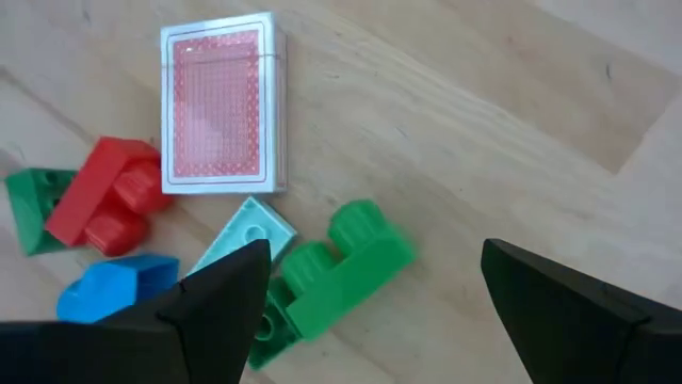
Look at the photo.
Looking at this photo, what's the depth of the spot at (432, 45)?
It's 0.170 metres away.
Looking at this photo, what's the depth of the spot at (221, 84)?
It's 0.177 metres away.
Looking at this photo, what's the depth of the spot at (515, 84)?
It's 0.161 metres away.
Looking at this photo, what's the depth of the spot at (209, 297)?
It's 0.068 metres away.
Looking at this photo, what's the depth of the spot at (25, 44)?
It's 0.231 metres away.
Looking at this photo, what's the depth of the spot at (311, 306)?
It's 0.153 metres away.
